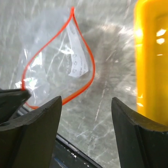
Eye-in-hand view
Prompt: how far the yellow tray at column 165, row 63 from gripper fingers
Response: The yellow tray at column 165, row 63 is located 6.1 inches from the end effector's fingertips.

